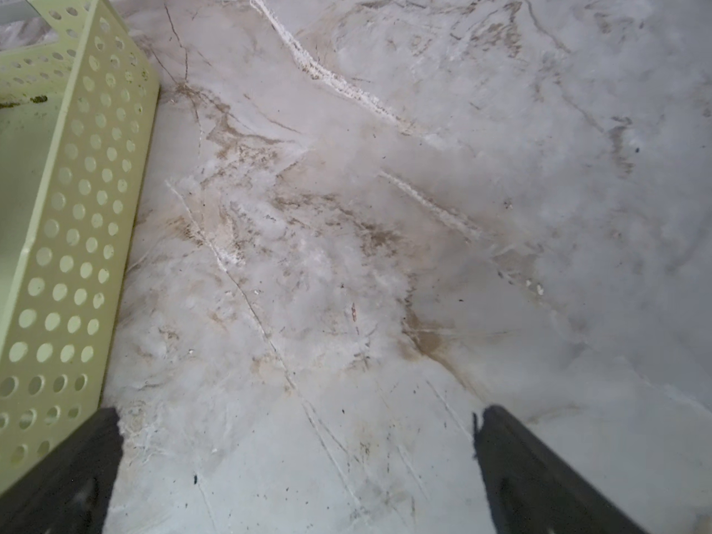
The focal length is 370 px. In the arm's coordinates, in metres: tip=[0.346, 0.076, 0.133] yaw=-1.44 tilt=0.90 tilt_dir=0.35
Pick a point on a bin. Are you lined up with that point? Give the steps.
Bin: pixel (65, 241)
Where the gripper would land if lowered straight down: (360, 406)
Error right in the image ~ -0.152 m
Error up in the image ~ 0.077 m
Image right, in the arm's axes = (cos(yaw), sin(yaw)) = (cos(-1.44), sin(-1.44)) = (0.130, -0.991)
Image up, in the arm's axes = (-sin(yaw), cos(yaw)) = (0.991, 0.130)
Move = error right * image right + error up * image up = -0.152 * (0.130, -0.991) + 0.077 * (0.991, 0.130) = (0.057, 0.161) m
Goal = tip + move = (0.346, 0.076) + (0.057, 0.161) = (0.403, 0.237) m
Length of the move = sqrt(0.057**2 + 0.161**2) = 0.171 m
Lined up (within 0.02 m)? 0.171 >= 0.02, so no
